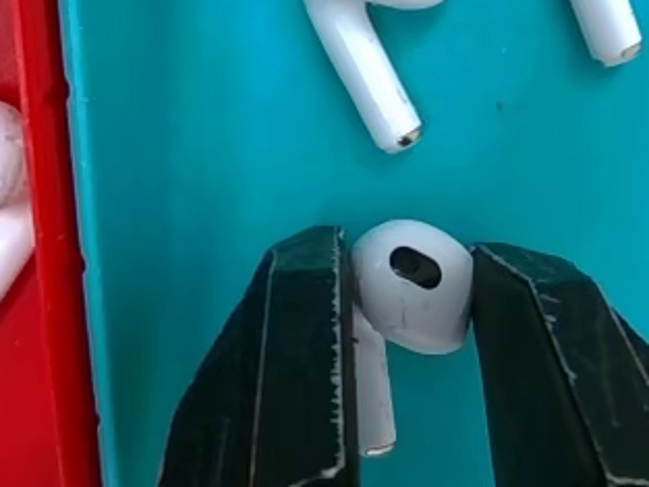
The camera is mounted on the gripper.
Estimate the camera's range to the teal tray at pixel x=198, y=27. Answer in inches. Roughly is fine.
4 in

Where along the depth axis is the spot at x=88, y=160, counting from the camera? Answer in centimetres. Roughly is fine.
8 cm

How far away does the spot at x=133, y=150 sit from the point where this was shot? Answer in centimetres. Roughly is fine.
9 cm

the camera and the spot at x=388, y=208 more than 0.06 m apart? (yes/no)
yes

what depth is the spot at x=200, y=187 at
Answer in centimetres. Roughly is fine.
10 cm

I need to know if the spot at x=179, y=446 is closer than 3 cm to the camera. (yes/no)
no

